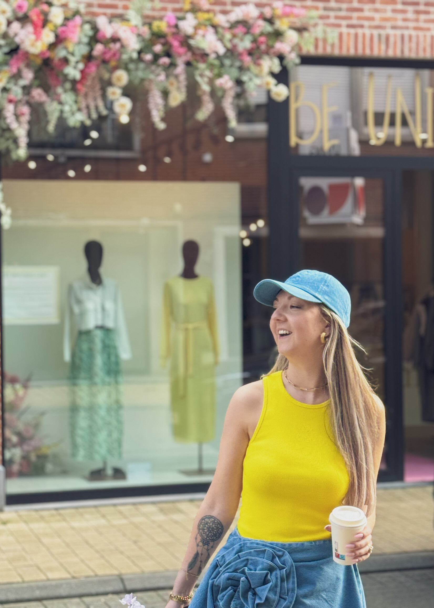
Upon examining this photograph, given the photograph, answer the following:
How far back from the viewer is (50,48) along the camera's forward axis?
650 centimetres

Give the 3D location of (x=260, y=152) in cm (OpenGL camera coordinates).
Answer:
(39, 137, -747)

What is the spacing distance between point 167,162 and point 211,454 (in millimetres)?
2760

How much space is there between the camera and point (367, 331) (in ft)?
26.0

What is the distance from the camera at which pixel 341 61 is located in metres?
7.48

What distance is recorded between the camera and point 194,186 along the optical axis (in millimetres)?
7586

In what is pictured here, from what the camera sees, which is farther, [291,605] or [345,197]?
[345,197]

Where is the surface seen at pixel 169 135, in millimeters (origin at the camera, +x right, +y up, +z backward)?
(-425, 1508, -7375)

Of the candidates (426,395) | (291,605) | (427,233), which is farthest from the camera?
(427,233)

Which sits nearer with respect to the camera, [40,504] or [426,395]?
[40,504]

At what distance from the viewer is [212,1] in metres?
6.89

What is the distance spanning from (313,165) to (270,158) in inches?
16.2

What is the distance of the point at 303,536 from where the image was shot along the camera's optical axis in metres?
2.42

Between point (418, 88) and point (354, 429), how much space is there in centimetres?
592

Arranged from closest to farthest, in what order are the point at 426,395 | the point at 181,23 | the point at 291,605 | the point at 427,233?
the point at 291,605 → the point at 181,23 → the point at 426,395 → the point at 427,233

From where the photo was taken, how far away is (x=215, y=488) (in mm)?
2576

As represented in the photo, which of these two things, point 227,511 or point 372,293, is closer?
point 227,511

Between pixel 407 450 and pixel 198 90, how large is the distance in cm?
400

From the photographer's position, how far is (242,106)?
7348 millimetres

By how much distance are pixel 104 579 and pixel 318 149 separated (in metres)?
4.25

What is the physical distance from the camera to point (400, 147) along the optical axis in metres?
7.70

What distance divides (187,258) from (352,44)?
8.00 feet

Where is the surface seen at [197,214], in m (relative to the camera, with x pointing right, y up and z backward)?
(-0.18, 0.84, -7.68)
